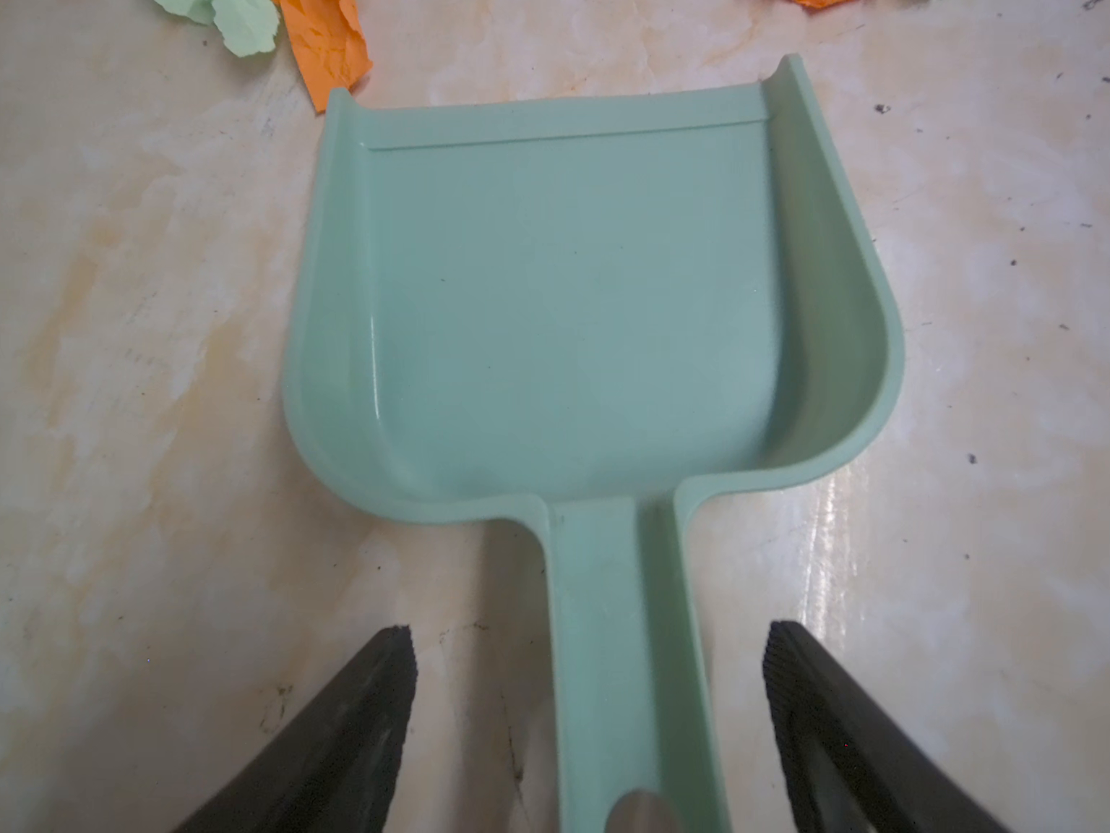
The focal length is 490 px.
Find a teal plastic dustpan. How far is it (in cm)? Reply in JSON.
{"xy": [599, 322], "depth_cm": 14.1}
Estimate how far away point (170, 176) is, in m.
0.16
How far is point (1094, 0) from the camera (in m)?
0.17
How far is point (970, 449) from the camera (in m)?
0.13
